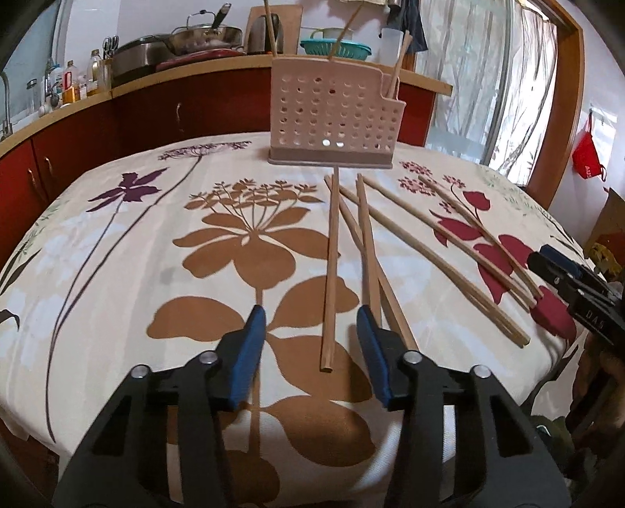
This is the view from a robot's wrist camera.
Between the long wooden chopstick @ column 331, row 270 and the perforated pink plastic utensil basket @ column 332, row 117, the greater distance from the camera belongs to the perforated pink plastic utensil basket.
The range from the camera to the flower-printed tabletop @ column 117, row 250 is 16.0 cm.
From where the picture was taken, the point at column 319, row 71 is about 22.5 cm away.
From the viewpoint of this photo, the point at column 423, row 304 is 14.7 cm away.
